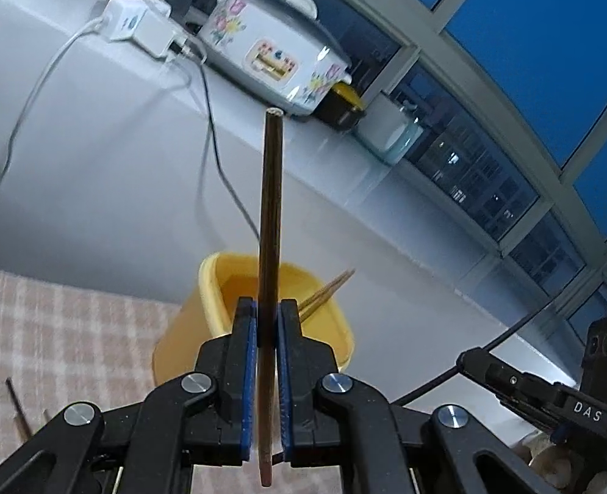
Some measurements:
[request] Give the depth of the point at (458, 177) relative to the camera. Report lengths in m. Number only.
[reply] 1.344
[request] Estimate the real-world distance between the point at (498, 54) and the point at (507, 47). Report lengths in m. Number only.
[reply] 0.048
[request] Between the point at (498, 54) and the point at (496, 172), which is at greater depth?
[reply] point at (496, 172)
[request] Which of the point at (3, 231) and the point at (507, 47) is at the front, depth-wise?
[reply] point at (3, 231)
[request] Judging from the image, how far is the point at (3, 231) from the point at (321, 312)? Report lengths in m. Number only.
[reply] 0.483
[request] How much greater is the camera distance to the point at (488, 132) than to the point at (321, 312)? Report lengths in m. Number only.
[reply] 0.870
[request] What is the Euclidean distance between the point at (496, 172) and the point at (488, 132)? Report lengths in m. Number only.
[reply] 0.179
